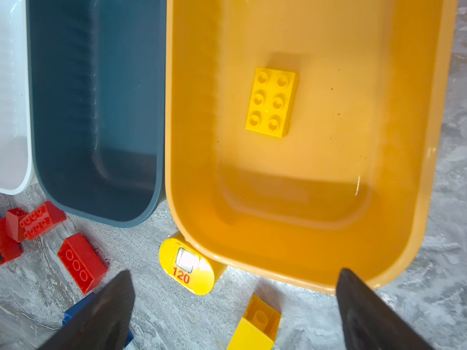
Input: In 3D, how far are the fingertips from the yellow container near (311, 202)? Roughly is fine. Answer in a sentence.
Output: Measured from the fingertips, the yellow container near (311, 202) is 128 millimeters away.
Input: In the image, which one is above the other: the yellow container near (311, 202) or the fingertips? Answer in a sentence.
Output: In the image, the yellow container near (311, 202) is above the fingertips.
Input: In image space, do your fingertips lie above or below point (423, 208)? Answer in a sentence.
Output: In the shot, the fingertips are below point (423, 208).
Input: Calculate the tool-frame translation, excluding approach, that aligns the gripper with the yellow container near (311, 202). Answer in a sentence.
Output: To center the yellow container near (311, 202) on the tool axis, the gripper moves 70 millimeters to the right and 42 millimeters down.
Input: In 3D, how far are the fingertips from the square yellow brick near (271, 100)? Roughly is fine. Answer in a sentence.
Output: Measured from the fingertips, the square yellow brick near (271, 100) is 131 millimeters away.
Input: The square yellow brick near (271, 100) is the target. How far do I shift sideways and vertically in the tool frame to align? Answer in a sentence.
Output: The sideways and vertical offset from the gripper's axis to the square yellow brick near (271, 100) is 33 millimeters to the right and 35 millimeters up.
